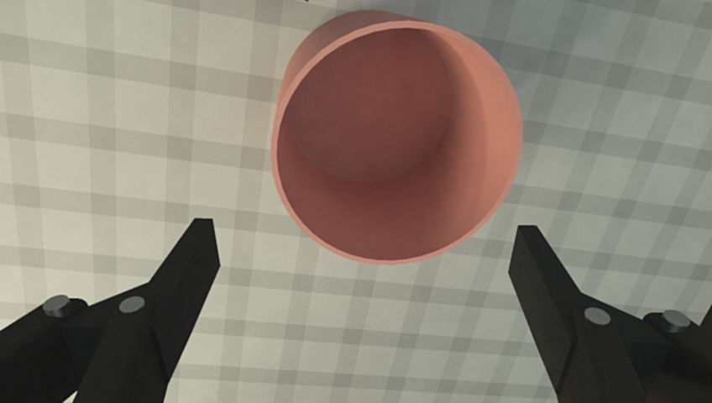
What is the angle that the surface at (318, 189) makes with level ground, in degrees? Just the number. 89
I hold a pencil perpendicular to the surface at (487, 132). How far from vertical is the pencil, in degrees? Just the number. 89
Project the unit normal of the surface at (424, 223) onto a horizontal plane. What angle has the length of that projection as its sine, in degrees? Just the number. 90
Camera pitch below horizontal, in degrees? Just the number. 65
